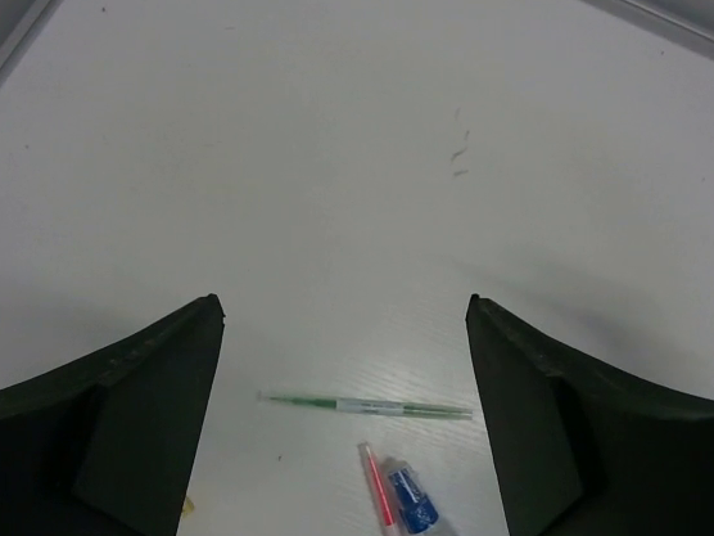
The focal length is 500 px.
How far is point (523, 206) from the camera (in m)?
0.423
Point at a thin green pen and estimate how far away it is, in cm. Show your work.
Pixel: (342, 405)
Endpoints: (260, 398), (472, 414)
Size in pixels = sqrt((472 - 260)**2 + (414 - 398)**2) = 213 px
Actual size ~ 15.3 cm
Distance from the camera = focal length * actual size / size in pixels = 500 * 15.3 / 213 = 35.9 cm
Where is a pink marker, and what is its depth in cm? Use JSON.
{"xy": [391, 525], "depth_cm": 33.6}
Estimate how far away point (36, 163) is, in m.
0.369
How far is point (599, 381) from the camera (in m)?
0.083
